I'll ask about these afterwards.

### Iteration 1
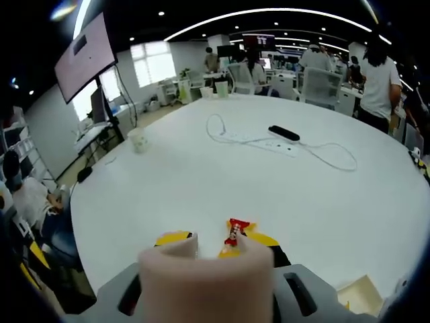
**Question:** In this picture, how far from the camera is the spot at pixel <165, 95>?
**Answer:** 3.90 m

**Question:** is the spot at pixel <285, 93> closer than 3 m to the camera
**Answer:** Yes

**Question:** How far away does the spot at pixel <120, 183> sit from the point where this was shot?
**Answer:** 0.37 m


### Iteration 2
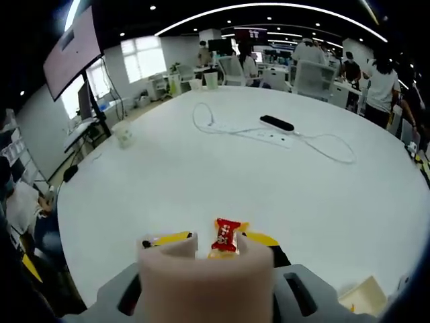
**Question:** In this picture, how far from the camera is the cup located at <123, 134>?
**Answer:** 0.41 m


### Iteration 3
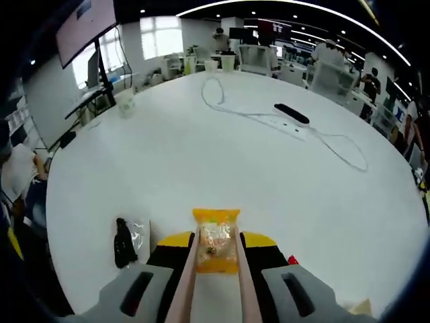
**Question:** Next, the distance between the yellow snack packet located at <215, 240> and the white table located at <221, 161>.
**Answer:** 0.14 m

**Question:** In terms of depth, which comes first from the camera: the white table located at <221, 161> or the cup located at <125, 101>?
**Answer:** The white table

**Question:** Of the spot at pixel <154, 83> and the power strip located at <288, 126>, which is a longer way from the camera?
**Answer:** The spot at pixel <154, 83>


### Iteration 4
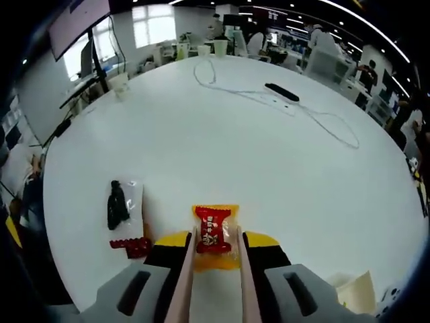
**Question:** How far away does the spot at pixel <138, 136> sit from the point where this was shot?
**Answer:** 0.24 m

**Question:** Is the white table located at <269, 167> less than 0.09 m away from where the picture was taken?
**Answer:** No

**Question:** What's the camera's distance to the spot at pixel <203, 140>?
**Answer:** 0.23 m


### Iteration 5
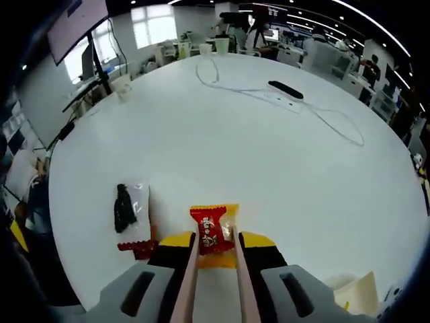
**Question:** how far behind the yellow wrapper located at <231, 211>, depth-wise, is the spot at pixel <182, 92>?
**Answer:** 0.23 m

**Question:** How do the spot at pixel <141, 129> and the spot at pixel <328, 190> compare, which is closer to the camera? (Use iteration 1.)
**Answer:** The spot at pixel <328, 190>

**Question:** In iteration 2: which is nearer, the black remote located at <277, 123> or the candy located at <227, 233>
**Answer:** The candy

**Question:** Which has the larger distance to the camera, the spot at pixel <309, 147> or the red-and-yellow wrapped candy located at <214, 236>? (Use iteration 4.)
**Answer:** The spot at pixel <309, 147>

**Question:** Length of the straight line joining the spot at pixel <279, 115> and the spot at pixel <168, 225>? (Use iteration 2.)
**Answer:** 0.50 m

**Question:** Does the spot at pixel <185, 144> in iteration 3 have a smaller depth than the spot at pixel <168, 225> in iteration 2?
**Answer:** No

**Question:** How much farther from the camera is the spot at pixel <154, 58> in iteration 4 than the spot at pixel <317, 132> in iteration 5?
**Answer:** 2.87 m

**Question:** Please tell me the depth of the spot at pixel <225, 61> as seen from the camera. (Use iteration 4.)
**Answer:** 0.63 m

